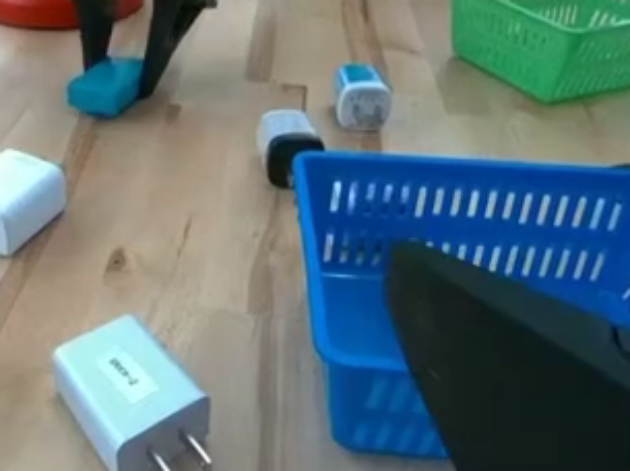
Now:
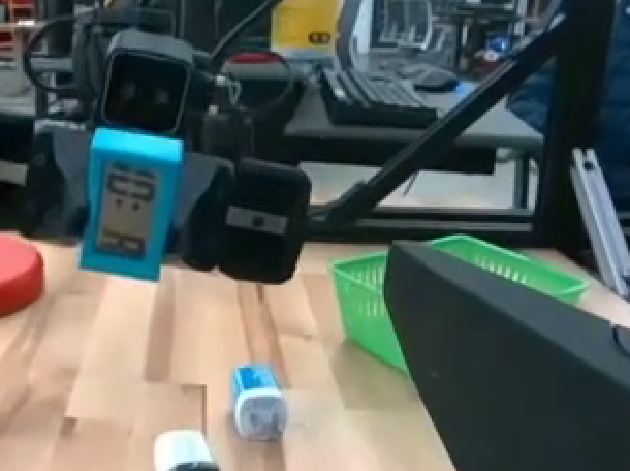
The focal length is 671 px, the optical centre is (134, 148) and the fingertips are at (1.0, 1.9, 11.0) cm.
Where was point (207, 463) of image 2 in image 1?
[310, 134]
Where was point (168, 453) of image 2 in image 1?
[271, 127]
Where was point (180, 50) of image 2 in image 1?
out of view
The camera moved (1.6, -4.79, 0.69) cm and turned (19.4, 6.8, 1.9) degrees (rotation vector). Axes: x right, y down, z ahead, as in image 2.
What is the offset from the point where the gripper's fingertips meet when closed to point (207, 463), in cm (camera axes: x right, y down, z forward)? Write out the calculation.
Match in image 1: (310, 134)
Lens distortion: small
Corrected for the turn = (310, 134) rotated by (-19.4, -6.8, -1.9) degrees = (236, 362)
Disparity in y = 362 − 463 = -101 px
Pixels from centre = 362 − 148 = 214 px
Depth = (focal length × move down − pixels from centre × move ahead) ÷ disparity = (671 × (-4.79) − 214 × 0.69) ÷ (-101) = (-3214.09 − 147.66) ÷ (-101) = -3361.75 ÷ (-101) = 33.3 cm
Right of the camera ≈ 3.7 cm
Down from the camera ≈ 15.8 cm
From the fingertips = (right, down, depth) − fingertips = (3.7, 15.8, 33.3) − (1.0, 1.9, 11.0) = (2.7, 13.9, 22.3) cm
Between the fingers? no
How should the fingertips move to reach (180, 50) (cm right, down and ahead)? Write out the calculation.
Match in image 1: out of view, so can't triangulate
Estimated depth ≈ 35.6 cm
Right of the camera = (x − centre x) × depth ÷ focal length = (180 − 134) × 35.6 ÷ 671 = 2.4 cm
Down from the camera = (y − centre y) × depth ÷ focal length = (50 − 148) × 35.6 ÷ 671 = -5.2 cm
From the fingertips = (right, down, depth) − fingertips = (2.4, -5.2, 35.6) − (1.0, 1.9, 11.0) = (1.4, -7.1, 24.6) cm
Between the fingers? no
